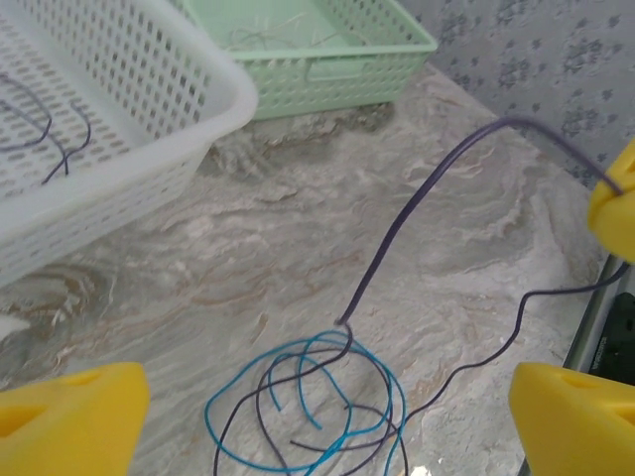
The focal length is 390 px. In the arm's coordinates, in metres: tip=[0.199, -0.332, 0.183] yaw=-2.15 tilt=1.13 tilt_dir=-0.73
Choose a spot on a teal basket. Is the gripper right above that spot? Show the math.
Teal basket: pixel (314, 55)
Going straight down, the gripper lands at: (236, 470)
Gap right in the image ≈ 0.010 m
Gap up in the image ≈ 0.298 m
Image right, in the arm's axes = (cos(yaw), sin(yaw)) = (cos(-2.15), sin(-2.15)) = (-0.547, -0.837)
Image up, in the arm's axes = (-sin(yaw), cos(yaw)) = (0.837, -0.547)
Move = gap right · image right + gap up · image up = 0.010 · (-0.547, -0.837) + 0.298 · (0.837, -0.547) = (0.244, -0.171) m
Target = tip + move = (0.199, -0.332) + (0.244, -0.171) = (0.443, -0.503) m
Length of the move = √(0.244² + (-0.171)²) = 0.298 m
Lined up (within 0.02 m)? 0.298 ≥ 0.02, so no
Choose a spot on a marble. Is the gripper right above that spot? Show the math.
Marble: pixel (248, 267)
Going straight down, the gripper lands at: (236, 470)
Gap right in the image ≈ -0.010 m (measured parallel to the ground, though from here the point appears right of the landing spot)
Gap up in the image ≈ 0.132 m
Image right, in the arm's axes = (cos(yaw), sin(yaw)) = (cos(-2.15), sin(-2.15)) = (-0.547, -0.837)
Image up, in the arm's axes = (-sin(yaw), cos(yaw)) = (0.837, -0.547)
Move = gap right · image right + gap up · image up = -0.010 · (-0.547, -0.837) + 0.132 · (0.837, -0.547) = (0.116, -0.064) m
Target = tip + move = (0.199, -0.332) + (0.116, -0.064) = (0.315, -0.396) m
Length of the move = √(0.116² + (-0.064)²) = 0.132 m
Lined up (within 0.02 m)? 0.132 ≥ 0.02, so no
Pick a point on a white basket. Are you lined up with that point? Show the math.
White basket: pixel (160, 93)
Going straight down, the gripper lands at: (236, 470)
Gap right in the image ≈ -0.098 m
Gap up in the image ≈ 0.231 m
Image right, in the arm's axes = (cos(yaw), sin(yaw)) = (cos(-2.15), sin(-2.15)) = (-0.547, -0.837)
Image up, in the arm's axes = (-sin(yaw), cos(yaw)) = (0.837, -0.547)
Move = gap right · image right + gap up · image up = -0.098 · (-0.547, -0.837) + 0.231 · (0.837, -0.547) = (0.247, -0.044) m
Target = tip + move = (0.199, -0.332) + (0.247, -0.044) = (0.446, -0.376) m
Length of the move = √(0.247² + (-0.044)²) = 0.251 m
Lined up (within 0.02 m)? 0.251 ≥ 0.02, so no
